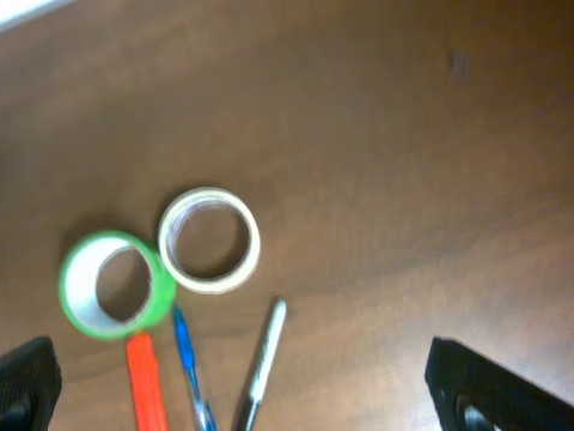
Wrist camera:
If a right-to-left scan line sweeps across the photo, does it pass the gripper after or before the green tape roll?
before

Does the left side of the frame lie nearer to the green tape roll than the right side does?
yes

